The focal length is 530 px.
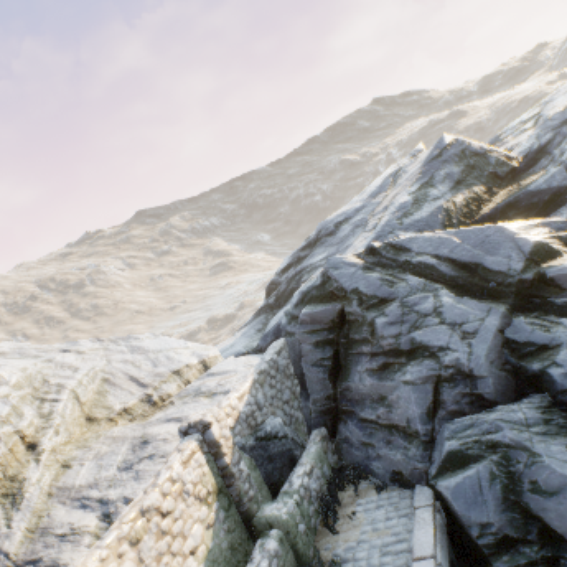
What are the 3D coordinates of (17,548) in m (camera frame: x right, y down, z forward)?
(-5.10, 5.08, 9.64)

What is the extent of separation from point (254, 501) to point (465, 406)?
4449 millimetres

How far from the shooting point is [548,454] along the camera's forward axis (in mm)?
8724

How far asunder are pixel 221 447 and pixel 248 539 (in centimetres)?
183

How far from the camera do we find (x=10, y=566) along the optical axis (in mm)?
9206

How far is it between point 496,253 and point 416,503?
5.60m

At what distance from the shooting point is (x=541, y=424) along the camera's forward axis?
30.3ft

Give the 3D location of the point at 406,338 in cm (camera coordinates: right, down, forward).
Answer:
(250, 117, 1091)

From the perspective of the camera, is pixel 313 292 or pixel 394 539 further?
pixel 313 292

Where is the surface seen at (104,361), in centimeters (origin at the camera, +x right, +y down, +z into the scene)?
(-666, 295, 1916)

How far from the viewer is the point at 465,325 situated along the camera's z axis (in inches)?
417

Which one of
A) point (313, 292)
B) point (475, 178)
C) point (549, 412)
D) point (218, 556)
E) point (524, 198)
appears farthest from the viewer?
point (475, 178)

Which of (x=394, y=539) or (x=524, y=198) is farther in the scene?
(x=524, y=198)

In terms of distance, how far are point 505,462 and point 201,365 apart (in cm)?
1121

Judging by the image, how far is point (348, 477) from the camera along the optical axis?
12217 mm

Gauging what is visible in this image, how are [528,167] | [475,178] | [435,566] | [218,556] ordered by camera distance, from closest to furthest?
[435,566] → [218,556] → [475,178] → [528,167]

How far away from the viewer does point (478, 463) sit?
30.0 ft

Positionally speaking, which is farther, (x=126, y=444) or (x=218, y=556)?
(x=126, y=444)

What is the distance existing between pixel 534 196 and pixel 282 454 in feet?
36.8

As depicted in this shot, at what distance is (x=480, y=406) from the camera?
10.0m

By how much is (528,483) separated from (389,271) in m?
5.55

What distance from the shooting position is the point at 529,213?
16823 mm

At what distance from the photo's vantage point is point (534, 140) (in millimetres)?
20335
